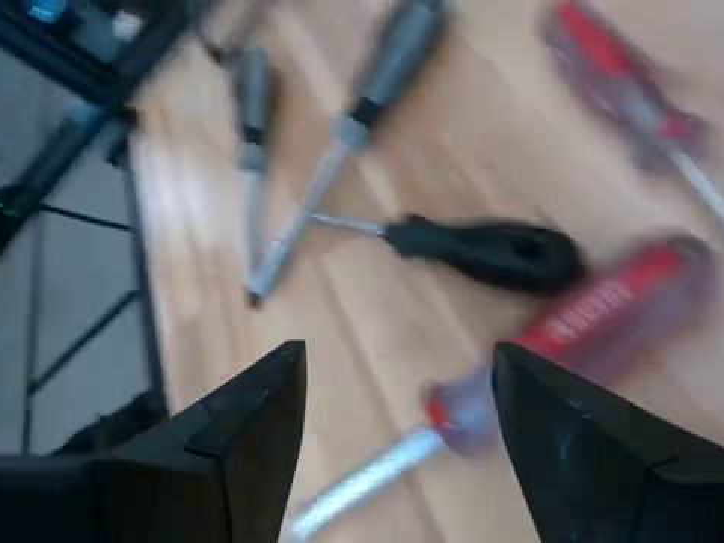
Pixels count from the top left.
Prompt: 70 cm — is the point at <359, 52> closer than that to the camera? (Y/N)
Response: Y

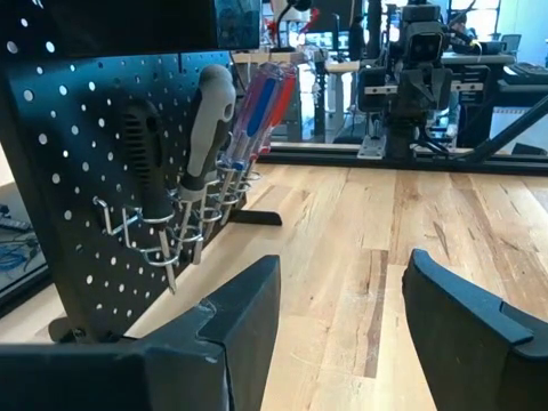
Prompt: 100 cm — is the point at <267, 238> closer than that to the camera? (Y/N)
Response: Y

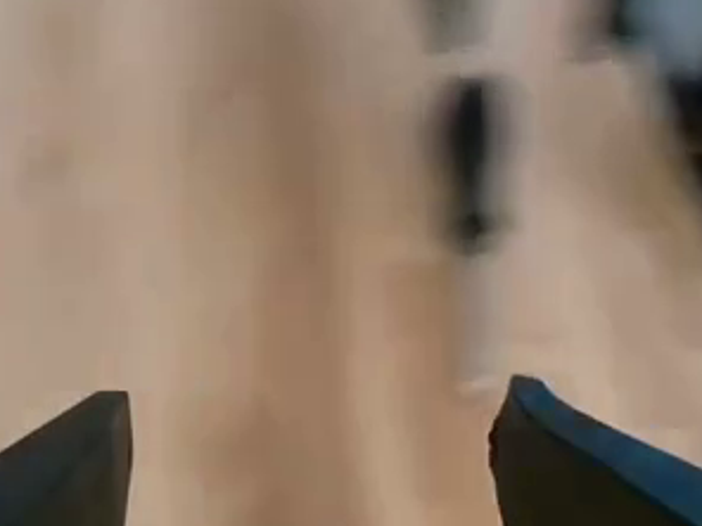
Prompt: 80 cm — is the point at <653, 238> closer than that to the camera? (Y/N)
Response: Y

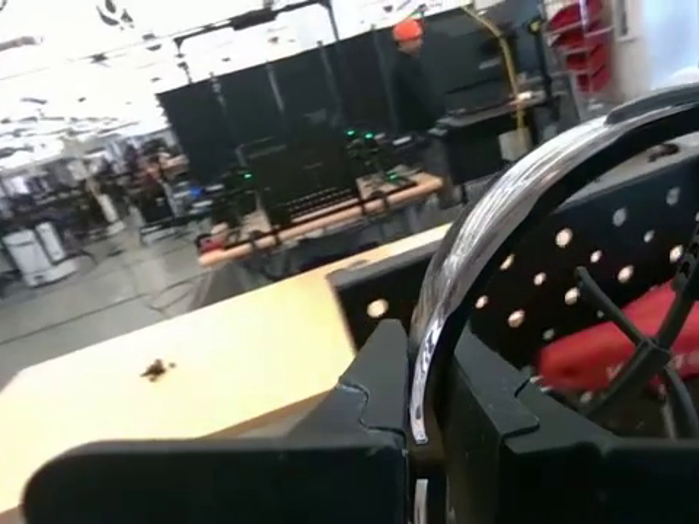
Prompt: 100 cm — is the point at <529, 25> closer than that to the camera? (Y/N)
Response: N

